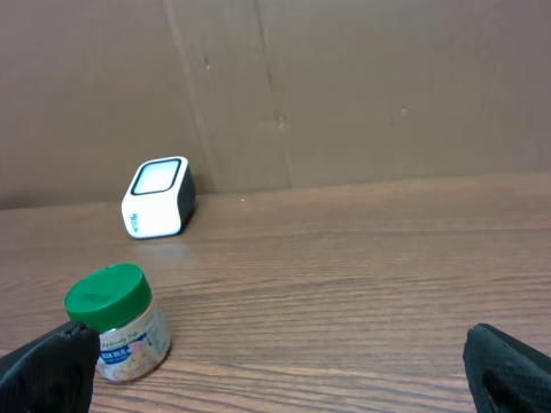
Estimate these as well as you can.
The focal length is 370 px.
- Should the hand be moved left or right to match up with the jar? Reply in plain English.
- Should be left.
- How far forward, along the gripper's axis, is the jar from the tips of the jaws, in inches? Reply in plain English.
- Approximately 6.6 inches.
